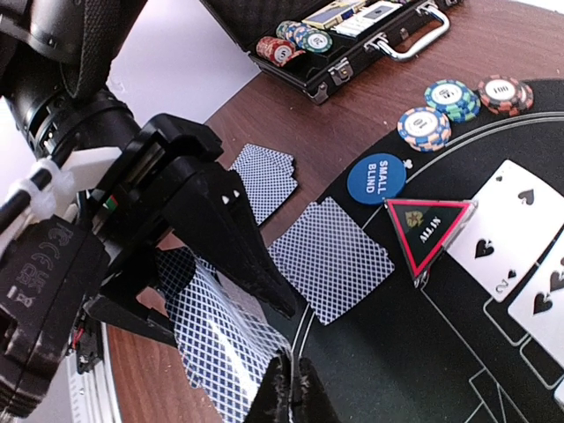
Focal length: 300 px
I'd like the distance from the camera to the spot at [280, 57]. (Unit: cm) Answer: 38 cm from the camera.
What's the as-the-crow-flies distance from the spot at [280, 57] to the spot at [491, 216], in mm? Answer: roughly 339 mm
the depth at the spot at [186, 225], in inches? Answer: Roughly 4 in.
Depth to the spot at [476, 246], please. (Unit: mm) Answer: Depth: 163 mm.
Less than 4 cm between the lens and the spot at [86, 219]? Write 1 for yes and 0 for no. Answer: 0
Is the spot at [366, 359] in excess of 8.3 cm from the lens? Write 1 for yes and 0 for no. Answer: 1
